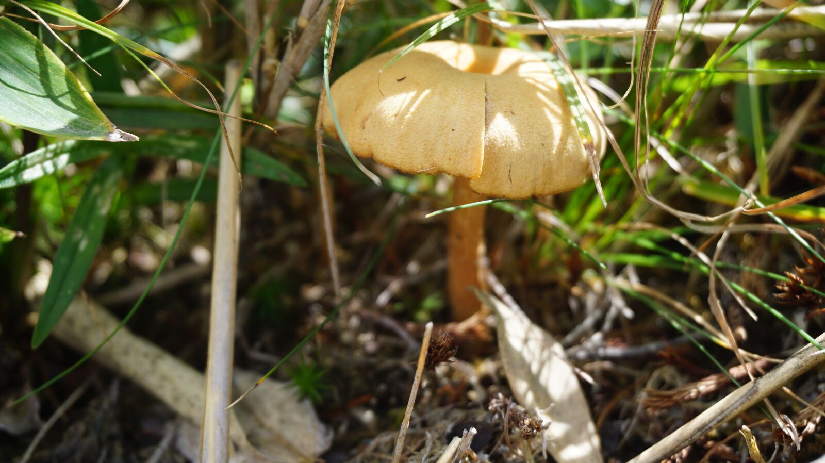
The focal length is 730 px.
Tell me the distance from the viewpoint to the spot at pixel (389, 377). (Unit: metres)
~0.143 m.

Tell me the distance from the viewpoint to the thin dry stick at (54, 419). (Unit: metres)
~0.133 m.

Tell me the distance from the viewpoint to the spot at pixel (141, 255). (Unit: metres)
~0.177 m.

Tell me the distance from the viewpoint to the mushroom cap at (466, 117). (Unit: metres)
~0.109 m.

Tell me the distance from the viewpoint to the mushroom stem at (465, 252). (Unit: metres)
~0.144 m.

